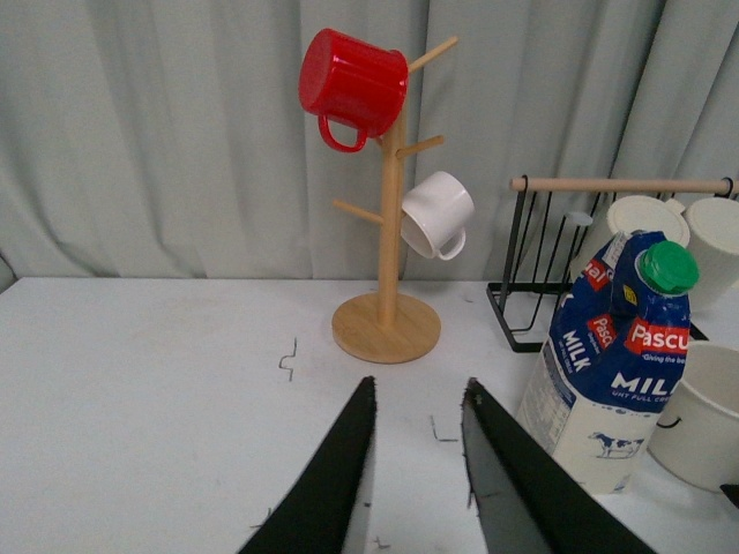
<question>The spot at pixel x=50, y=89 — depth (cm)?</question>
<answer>46.8 centimetres</answer>
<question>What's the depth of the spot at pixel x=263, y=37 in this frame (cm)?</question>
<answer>44.7 centimetres</answer>
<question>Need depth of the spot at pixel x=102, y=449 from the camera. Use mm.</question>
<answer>393 millimetres</answer>
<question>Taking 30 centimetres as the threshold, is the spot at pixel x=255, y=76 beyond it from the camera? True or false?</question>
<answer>true</answer>
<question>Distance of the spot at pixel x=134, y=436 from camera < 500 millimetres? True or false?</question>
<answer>true</answer>
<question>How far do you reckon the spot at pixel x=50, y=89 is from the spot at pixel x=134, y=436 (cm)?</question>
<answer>36.1 centimetres</answer>
